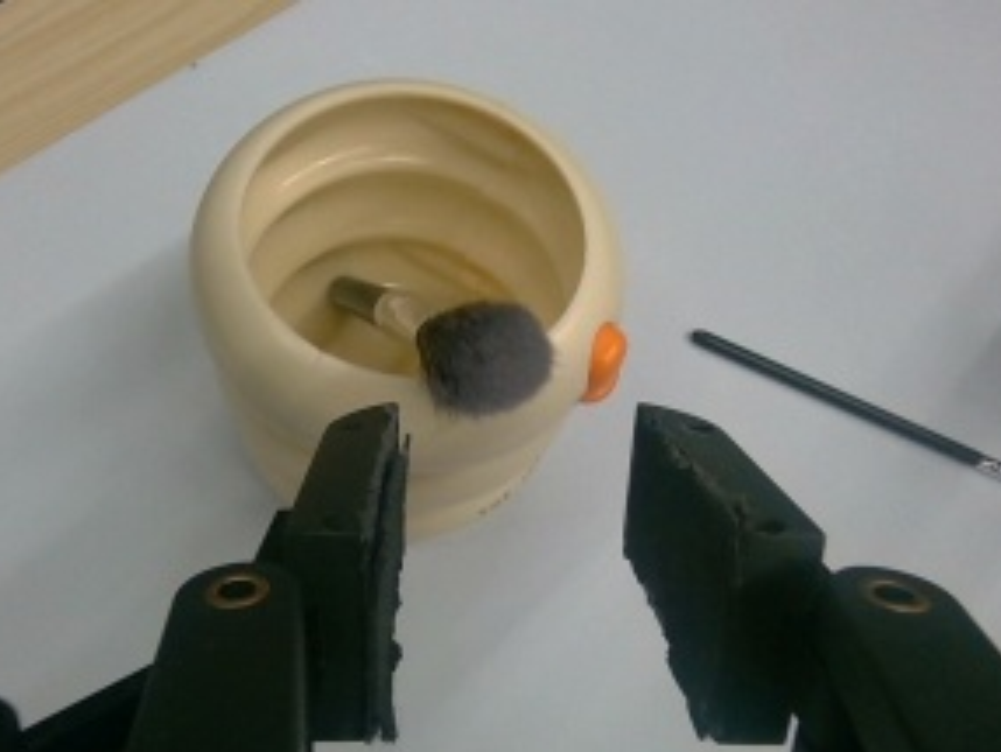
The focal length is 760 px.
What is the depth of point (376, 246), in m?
0.241
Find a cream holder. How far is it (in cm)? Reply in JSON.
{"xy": [397, 183], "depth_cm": 21.9}
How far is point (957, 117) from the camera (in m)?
0.349
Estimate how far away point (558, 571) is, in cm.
24.6
